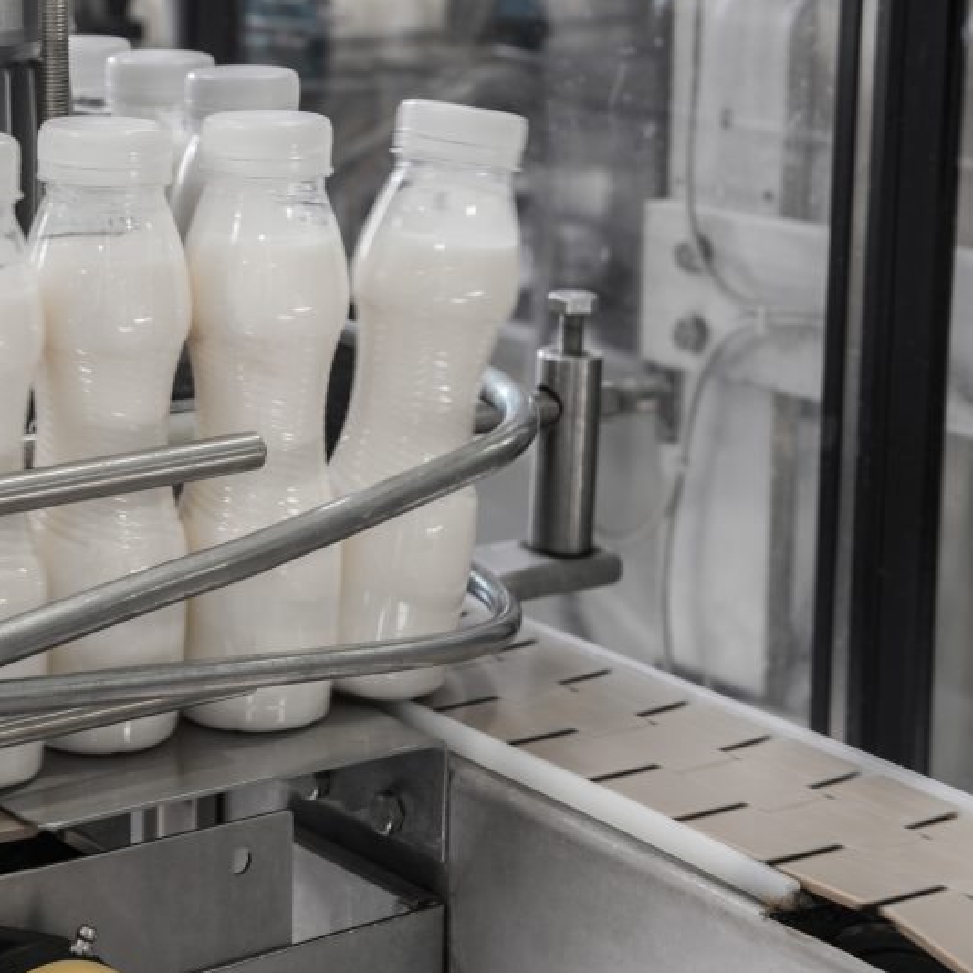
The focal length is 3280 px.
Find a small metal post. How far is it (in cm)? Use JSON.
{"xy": [566, 433], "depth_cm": 106.5}
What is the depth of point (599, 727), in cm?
92.1
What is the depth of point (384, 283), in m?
0.893
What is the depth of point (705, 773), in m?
0.888
